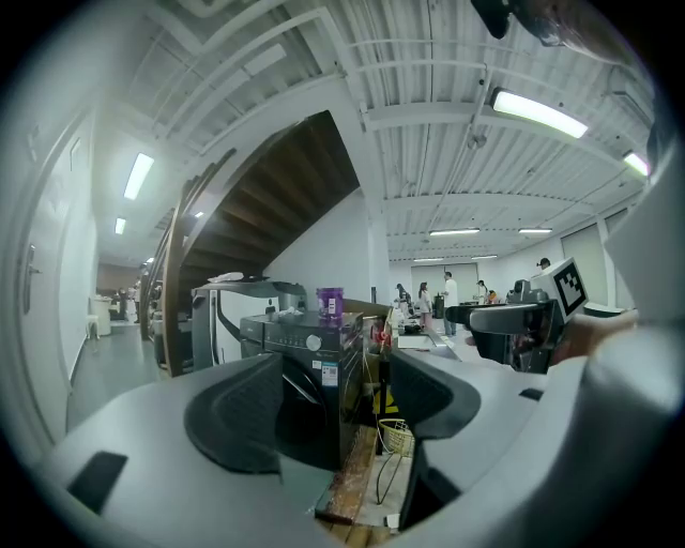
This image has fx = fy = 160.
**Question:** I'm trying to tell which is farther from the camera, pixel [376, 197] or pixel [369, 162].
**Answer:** pixel [376, 197]

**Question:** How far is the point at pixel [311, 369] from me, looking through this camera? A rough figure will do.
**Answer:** 0.6 m

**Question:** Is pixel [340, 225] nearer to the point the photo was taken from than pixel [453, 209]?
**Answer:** yes

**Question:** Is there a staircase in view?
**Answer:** Yes, a staircase with brown steps rises on the left side of the view.

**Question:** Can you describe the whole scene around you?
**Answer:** I'm in a large, bright room with white walls, a white ribbed ceiling and long ceiling lights. Beyond my gripper's jaws there is a dark appliance with a purple container on top, next to a staircase, with a corridor off to the left. Several people are in the background on the right, and a black-and-white square marker is on a device nearer to me.

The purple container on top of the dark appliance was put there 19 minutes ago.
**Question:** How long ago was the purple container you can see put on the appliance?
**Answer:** It was put there 19 minutes ago.

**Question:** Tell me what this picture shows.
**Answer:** It shows a fisheye view past a gripper's jaws into a white-walled indoor space with a staircase, a dark front-loading appliance and several people in the background.

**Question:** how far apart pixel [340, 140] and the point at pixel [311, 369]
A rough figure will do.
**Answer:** 2.0 m

